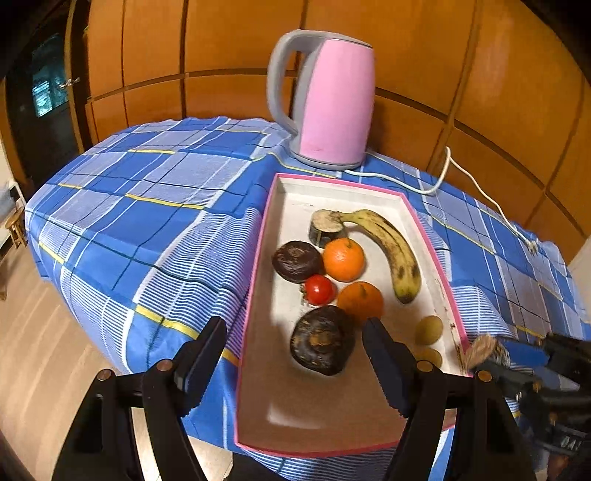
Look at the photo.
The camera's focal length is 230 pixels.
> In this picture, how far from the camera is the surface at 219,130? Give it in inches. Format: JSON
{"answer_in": 19.0}
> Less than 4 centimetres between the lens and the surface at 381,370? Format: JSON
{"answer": false}
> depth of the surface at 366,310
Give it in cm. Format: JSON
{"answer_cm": 16.0}
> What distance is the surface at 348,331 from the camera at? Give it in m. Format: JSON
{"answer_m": 0.148}
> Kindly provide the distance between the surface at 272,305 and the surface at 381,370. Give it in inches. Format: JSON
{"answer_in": 4.7}
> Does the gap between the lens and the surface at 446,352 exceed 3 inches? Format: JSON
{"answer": true}
